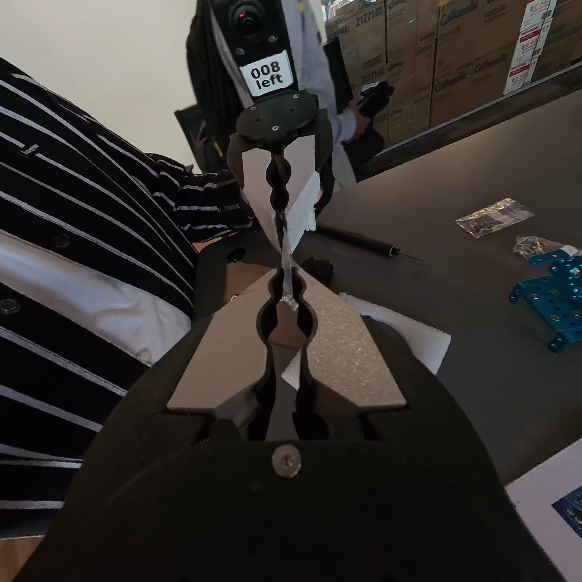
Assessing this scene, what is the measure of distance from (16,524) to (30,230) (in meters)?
0.255

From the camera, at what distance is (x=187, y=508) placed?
0.144 ft

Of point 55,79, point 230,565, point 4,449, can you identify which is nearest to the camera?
point 230,565

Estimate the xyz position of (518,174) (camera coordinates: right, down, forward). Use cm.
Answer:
(29.9, -15.3, 32.0)

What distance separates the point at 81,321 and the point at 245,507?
274 mm

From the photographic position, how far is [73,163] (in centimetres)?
27.3

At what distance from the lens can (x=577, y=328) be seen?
7.09 inches

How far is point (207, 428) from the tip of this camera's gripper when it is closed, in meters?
0.106

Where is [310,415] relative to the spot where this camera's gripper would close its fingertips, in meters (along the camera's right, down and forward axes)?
(0.019, 0.128, 0.073)

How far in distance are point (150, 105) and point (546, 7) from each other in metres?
3.182

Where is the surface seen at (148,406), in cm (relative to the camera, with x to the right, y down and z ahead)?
(-3.8, 3.0, 6.5)

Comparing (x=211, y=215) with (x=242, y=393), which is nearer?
(x=242, y=393)

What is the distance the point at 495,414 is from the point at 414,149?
274.6 centimetres

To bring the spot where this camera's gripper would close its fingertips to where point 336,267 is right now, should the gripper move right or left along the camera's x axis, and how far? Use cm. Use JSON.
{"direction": "right", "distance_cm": 6.3}

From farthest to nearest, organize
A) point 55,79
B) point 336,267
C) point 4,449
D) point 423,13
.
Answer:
point 423,13 > point 55,79 > point 336,267 > point 4,449

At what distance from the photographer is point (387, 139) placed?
7.852 ft

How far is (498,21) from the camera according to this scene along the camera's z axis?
6.308ft

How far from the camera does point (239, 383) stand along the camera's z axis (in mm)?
70

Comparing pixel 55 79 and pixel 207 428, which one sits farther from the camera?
pixel 55 79

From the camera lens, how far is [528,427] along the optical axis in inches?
6.92

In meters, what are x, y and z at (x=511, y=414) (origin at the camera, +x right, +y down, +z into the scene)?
(0.165, 0.093, 0.183)

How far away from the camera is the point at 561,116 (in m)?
0.359

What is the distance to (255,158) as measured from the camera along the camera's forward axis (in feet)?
0.652

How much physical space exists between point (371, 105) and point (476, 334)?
1.011 m

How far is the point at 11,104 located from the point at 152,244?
181 millimetres

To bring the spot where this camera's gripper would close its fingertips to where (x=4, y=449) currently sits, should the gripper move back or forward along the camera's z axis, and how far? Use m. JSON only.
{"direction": "forward", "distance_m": 0.039}

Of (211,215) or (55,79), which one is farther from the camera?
(55,79)
